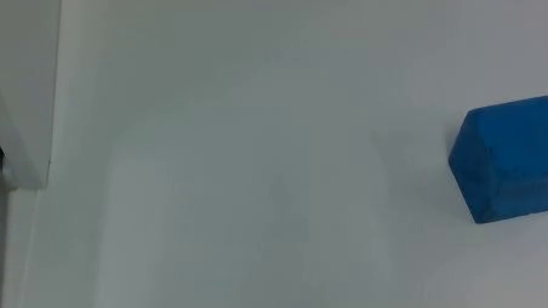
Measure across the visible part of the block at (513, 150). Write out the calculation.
Actual size ≈ 6.9 cm
Edges: (504, 103), (526, 215)
Apparent size = sqrt((526 - 504)^2 + (215 - 103)^2) = 114 px
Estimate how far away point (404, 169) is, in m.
0.466
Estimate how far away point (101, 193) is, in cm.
47.1
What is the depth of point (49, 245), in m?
0.456
